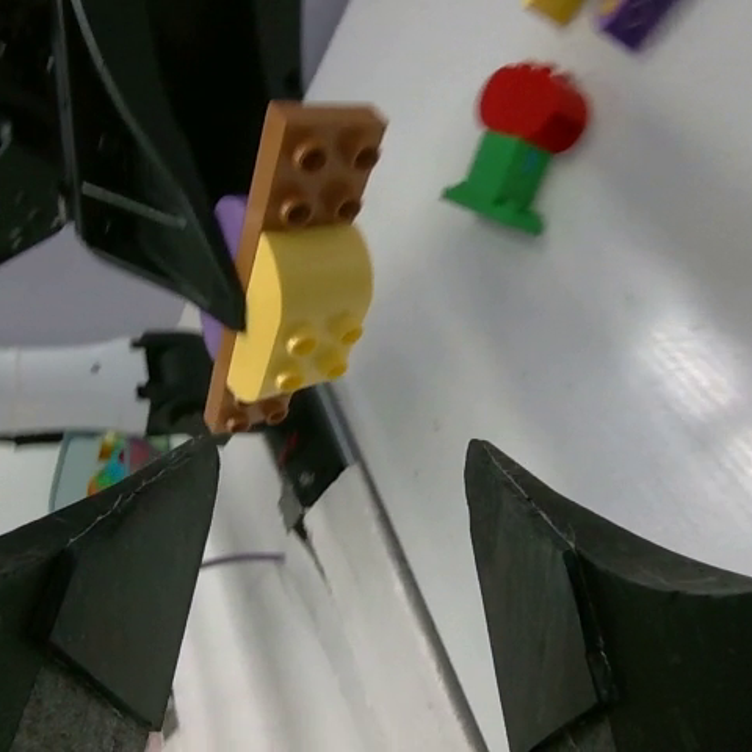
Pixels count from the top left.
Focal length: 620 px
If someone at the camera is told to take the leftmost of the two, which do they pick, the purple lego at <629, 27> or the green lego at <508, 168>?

the green lego

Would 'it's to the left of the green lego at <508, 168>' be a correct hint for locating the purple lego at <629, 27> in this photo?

no

